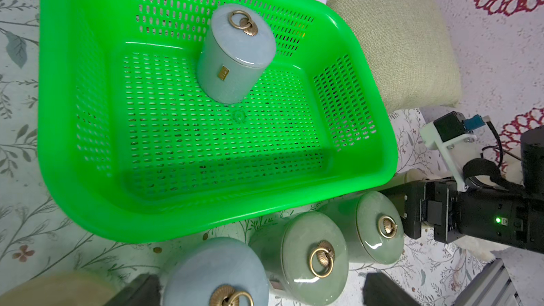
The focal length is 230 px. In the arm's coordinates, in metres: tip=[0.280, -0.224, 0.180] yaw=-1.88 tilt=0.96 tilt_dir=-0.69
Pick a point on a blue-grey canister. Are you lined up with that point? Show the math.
Blue-grey canister: at (214, 300)
Going straight down, the gripper lands at: (213, 274)
Error right in the image ≈ 0.002 m
Error up in the image ≈ -0.015 m
Image right, in the arm's axes = (cos(yaw), sin(yaw)) = (cos(-1.88), sin(-1.88)) = (-0.304, -0.953)
Image up, in the arm's axes = (-sin(yaw), cos(yaw)) = (0.953, -0.304)
Move = error right × image right + error up × image up = 0.002 × (-0.304, -0.953) + (-0.015) × (0.953, -0.304) = (-0.015, 0.003) m
Goal = tip + move = (0.280, -0.224) + (-0.015, 0.003) = (0.265, -0.221) m
Length of the move = √((-0.015)² + 0.003²) = 0.015 m
Lined up (within 0.02 m)? 0.015 < 0.02, so yes
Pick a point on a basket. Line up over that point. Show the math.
Basket: at (204, 216)
Going straight down, the gripper lands at: (213, 274)
Error right in the image ≈ -0.010 m
Error up in the image ≈ 0.036 m
Image right, in the arm's axes = (cos(yaw), sin(yaw)) = (cos(-1.88), sin(-1.88)) = (-0.304, -0.953)
Image up, in the arm's axes = (-sin(yaw), cos(yaw)) = (0.953, -0.304)
Move = error right × image right + error up × image up = -0.010 × (-0.304, -0.953) + 0.036 × (0.953, -0.304) = (0.037, -0.001) m
Goal = tip + move = (0.280, -0.224) + (0.037, -0.001) = (0.317, -0.225) m
Length of the move = √(0.037² + (-0.001)²) = 0.037 m
Already lined up (within 0.02 m)? 0.037 ≥ 0.02, so no
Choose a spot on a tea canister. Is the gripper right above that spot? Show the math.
Tea canister: at (236, 56)
Going straight down, the gripper lands at: (213, 274)
Error right in the image ≈ 0.008 m
Error up in the image ≈ 0.196 m
Image right, in the arm's axes = (cos(yaw), sin(yaw)) = (cos(-1.88), sin(-1.88)) = (-0.304, -0.953)
Image up, in the arm's axes = (-sin(yaw), cos(yaw)) = (0.953, -0.304)
Move = error right × image right + error up × image up = 0.008 × (-0.304, -0.953) + 0.196 × (0.953, -0.304) = (0.184, -0.067) m
Goal = tip + move = (0.280, -0.224) + (0.184, -0.067) = (0.464, -0.291) m
Length of the move = √(0.184² + (-0.067)²) = 0.196 m
Lined up (within 0.02 m)? 0.196 ≥ 0.02, so no
